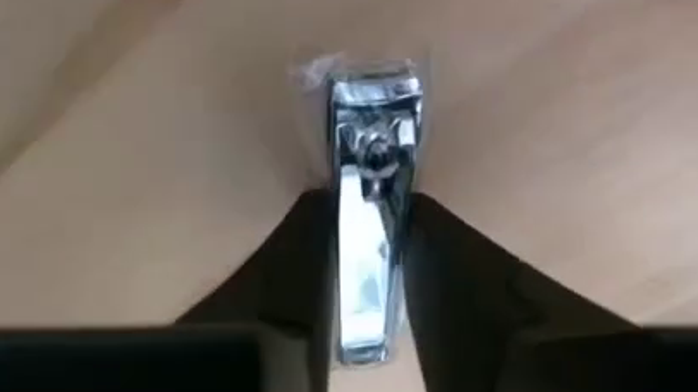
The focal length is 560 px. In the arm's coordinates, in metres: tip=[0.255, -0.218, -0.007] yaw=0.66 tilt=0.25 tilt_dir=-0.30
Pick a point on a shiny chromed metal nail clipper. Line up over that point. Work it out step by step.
Shiny chromed metal nail clipper: at (368, 198)
Where the gripper would land: (369, 222)
Offset right in the image: about -0.001 m
Offset up in the image: about 0.008 m
Image right, in the arm's axes = (cos(yaw), sin(yaw)) = (cos(0.66), sin(0.66)) = (0.790, 0.613)
Image up, in the arm's axes = (-sin(yaw), cos(yaw)) = (-0.613, 0.790)
Move = offset right * image right + offset up * image up = -0.001 * (0.790, 0.613) + 0.008 * (-0.613, 0.790) = (-0.006, 0.006) m
New position = tip + move = (0.255, -0.218) + (-0.006, 0.006) = (0.249, -0.212) m
Distance to move = sqrt((-0.006)^2 + 0.006^2) = 0.008 m
Lined up before the move (within 0.02 m)? 0.008 < 0.02, so yes
